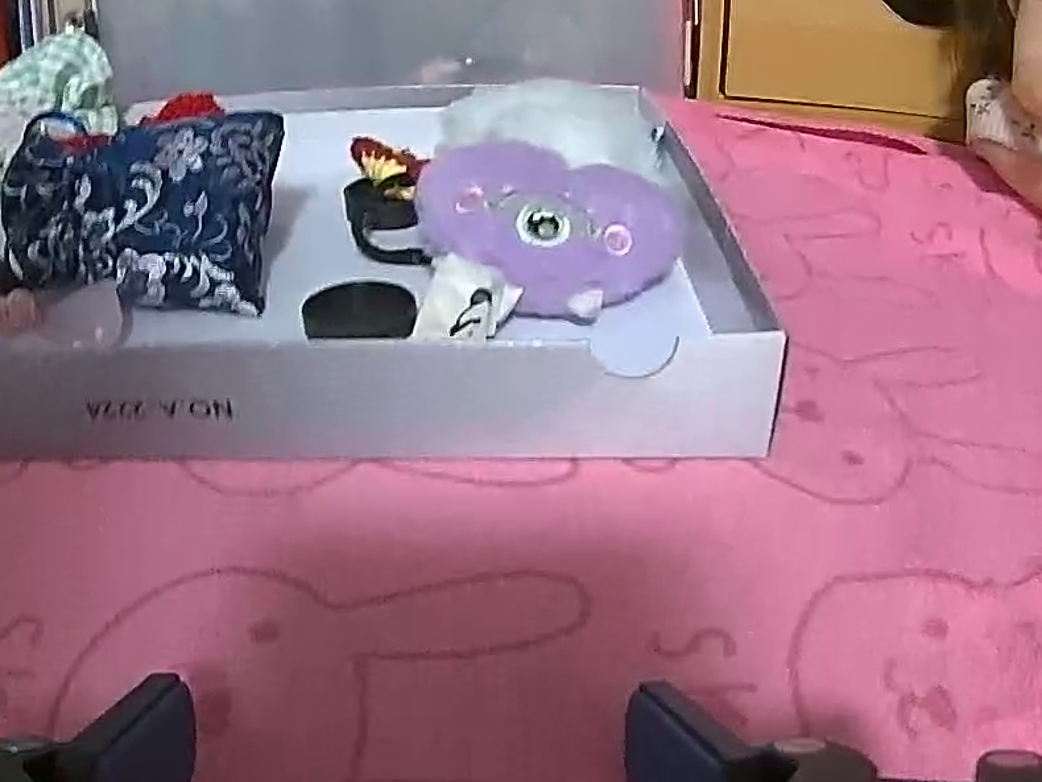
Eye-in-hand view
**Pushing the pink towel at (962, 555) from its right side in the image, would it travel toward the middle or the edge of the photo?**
the middle

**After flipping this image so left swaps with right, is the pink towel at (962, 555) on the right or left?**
left

